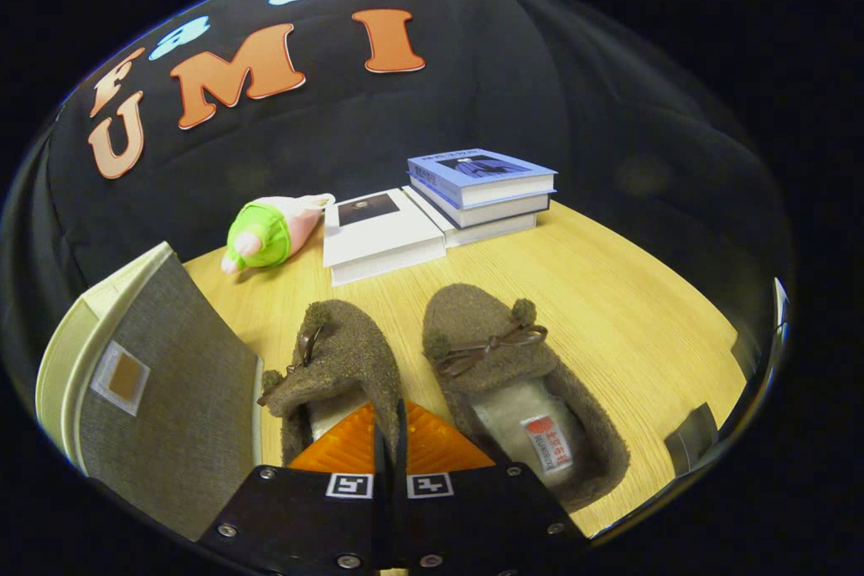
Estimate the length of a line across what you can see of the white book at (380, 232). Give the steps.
Actual size ≈ 16.6 cm
Opposite edges: (323, 248), (429, 219)
Apparent size = sqrt((429 - 323)^2 + (248 - 219)^2) = 110 px
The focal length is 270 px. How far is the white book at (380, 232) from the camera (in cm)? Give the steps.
Depth = focal length * actual size / apparent size = 270 * 16.6 / 110 = 40.7 cm
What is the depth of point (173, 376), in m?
0.13
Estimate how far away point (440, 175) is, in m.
0.37
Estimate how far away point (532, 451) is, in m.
0.12
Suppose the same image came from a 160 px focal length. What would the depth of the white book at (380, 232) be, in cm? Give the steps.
Depth = focal length * actual size / apparent size = 160 * 16.6 / 110 = 24.1 cm
